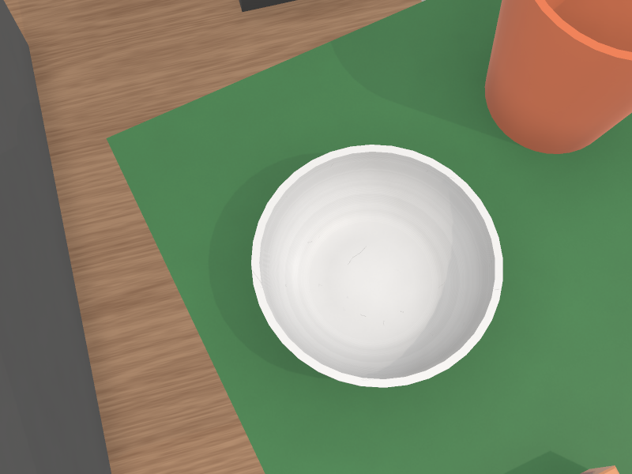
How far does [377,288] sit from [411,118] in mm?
80

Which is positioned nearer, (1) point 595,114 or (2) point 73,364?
(1) point 595,114

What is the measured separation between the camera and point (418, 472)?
33.0 cm

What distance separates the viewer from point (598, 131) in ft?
1.14

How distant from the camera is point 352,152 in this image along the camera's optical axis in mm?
335

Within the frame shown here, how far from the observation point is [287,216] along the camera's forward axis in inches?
13.41

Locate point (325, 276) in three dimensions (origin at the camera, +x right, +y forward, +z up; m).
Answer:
(0.004, 0.348, -0.016)

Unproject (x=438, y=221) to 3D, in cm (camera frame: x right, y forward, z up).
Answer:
(5.0, 34.9, 0.6)

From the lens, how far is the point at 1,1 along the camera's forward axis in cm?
111.6

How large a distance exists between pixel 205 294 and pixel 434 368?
0.10 m

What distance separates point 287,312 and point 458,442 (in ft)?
0.28

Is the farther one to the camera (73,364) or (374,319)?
(73,364)

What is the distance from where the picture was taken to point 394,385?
0.31 m

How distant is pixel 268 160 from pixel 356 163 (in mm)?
45

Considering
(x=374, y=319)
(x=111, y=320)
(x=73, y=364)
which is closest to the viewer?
(x=374, y=319)

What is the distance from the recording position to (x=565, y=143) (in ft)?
1.17

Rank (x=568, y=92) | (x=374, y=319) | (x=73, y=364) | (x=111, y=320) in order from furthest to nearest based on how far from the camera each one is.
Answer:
(x=111, y=320)
(x=73, y=364)
(x=374, y=319)
(x=568, y=92)

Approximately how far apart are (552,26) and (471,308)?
0.365 ft

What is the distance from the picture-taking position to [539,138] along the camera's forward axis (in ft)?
1.18

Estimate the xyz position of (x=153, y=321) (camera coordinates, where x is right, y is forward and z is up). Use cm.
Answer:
(-21.3, 112.4, -11.0)

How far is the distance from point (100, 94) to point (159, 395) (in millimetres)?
438

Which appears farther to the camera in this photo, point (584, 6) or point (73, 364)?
point (73, 364)

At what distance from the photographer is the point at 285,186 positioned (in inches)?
12.98
